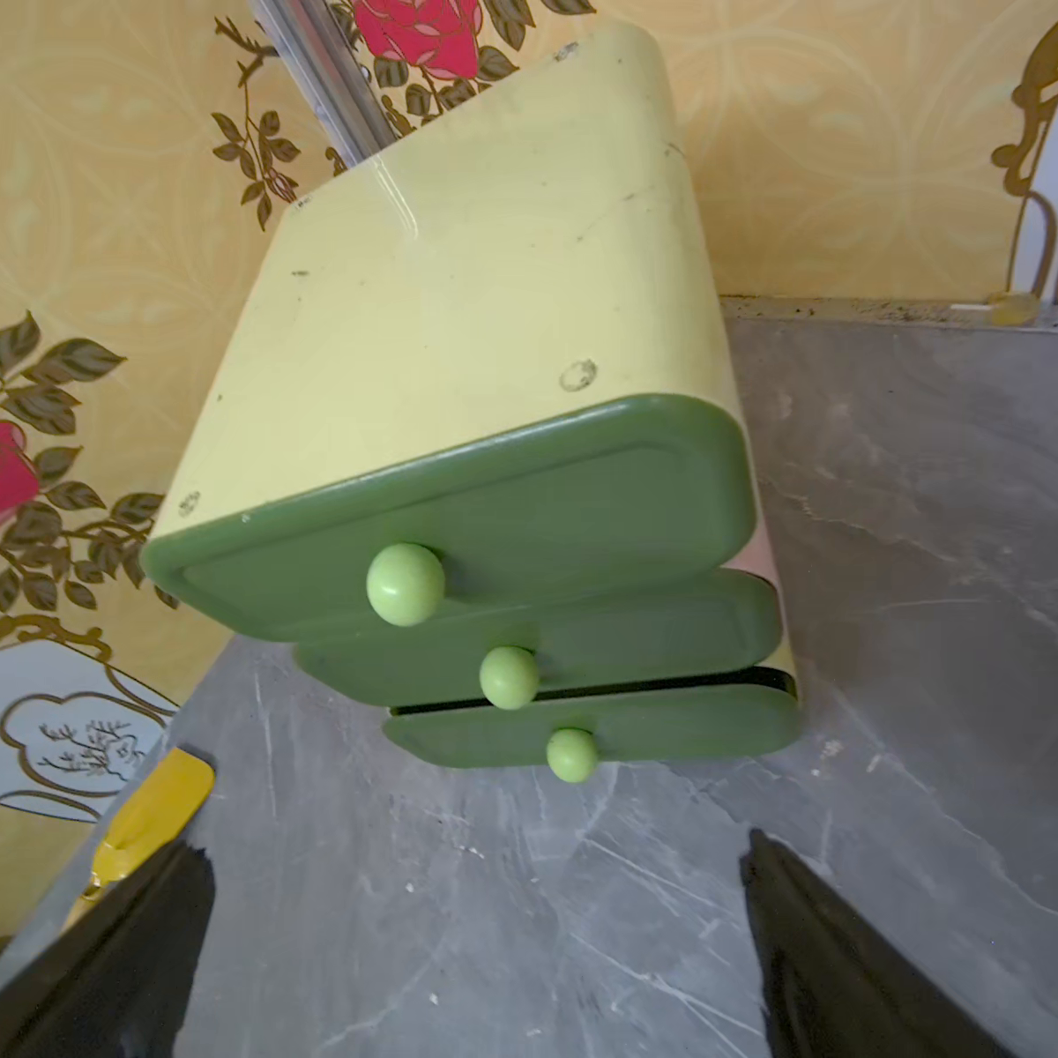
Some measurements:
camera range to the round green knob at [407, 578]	6.9 inches
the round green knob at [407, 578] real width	0.9 inches
